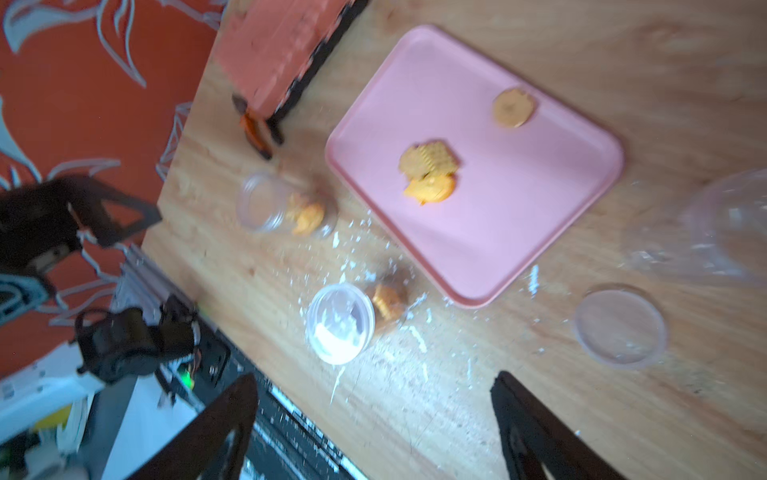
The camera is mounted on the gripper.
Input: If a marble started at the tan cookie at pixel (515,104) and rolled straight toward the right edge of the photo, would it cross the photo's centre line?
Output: No.
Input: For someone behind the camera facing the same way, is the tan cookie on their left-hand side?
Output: No.
